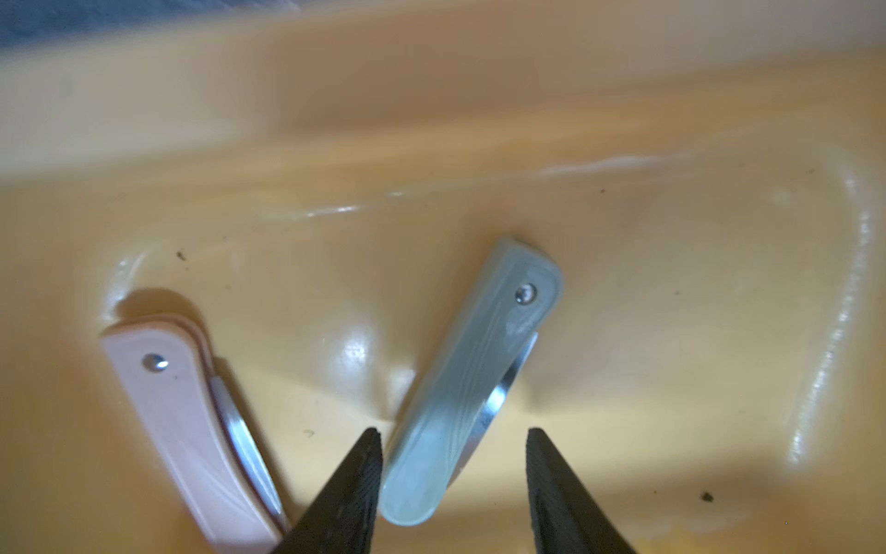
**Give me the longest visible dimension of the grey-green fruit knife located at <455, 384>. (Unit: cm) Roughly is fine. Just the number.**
10

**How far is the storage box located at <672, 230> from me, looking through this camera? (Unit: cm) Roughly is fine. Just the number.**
9

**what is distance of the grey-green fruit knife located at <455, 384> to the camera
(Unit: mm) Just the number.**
93

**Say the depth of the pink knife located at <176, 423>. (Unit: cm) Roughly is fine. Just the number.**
10

